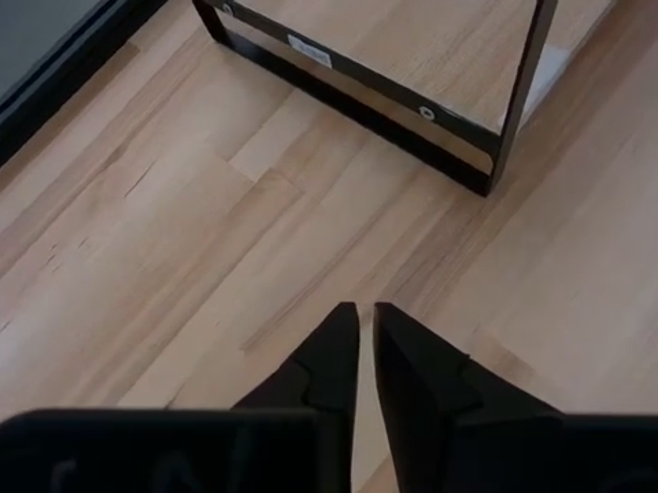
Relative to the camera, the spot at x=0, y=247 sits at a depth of 27.5 cm.
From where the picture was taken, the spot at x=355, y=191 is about 24.0 cm away.
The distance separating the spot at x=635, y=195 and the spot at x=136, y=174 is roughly 27.3 cm.
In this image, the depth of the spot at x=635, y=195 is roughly 21.2 cm.
